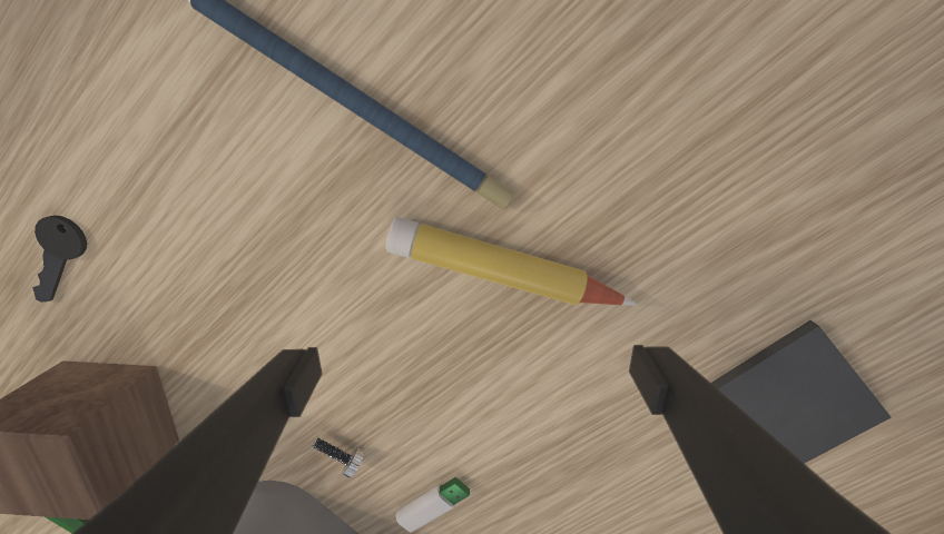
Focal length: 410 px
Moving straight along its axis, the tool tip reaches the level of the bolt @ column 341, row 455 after seventy millimetres.
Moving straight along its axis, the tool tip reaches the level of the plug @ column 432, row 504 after sixty-seven millimetres.
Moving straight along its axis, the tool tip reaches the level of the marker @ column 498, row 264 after sixty-four millimetres.
